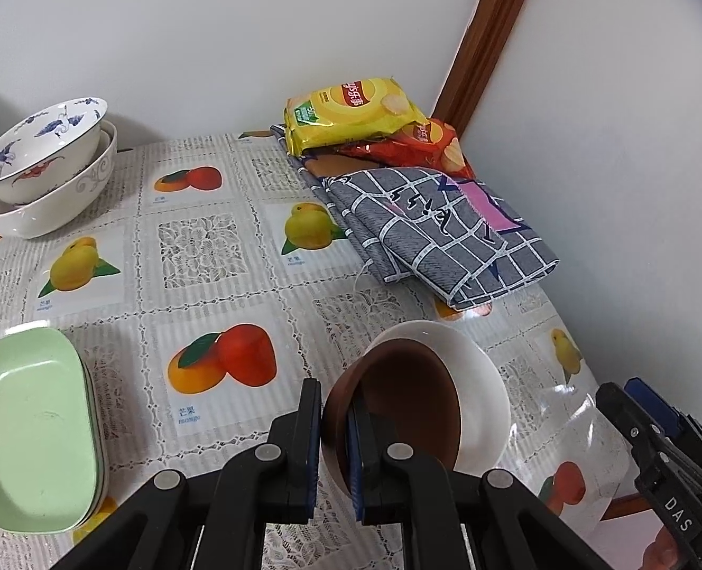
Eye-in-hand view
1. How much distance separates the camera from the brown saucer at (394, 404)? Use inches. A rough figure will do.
The distance between the lens and the brown saucer at (394, 404) is 5 inches.
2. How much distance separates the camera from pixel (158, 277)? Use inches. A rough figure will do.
The distance between the lens and pixel (158, 277) is 10 inches.
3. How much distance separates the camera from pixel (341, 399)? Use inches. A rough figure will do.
The distance between the lens and pixel (341, 399) is 4 inches.
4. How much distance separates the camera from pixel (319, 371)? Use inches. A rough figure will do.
The distance between the lens and pixel (319, 371) is 10 inches.
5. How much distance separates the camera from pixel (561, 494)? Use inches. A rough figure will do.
The distance between the lens and pixel (561, 494) is 9 inches.
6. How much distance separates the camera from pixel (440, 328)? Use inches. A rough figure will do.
The distance between the lens and pixel (440, 328) is 9 inches.
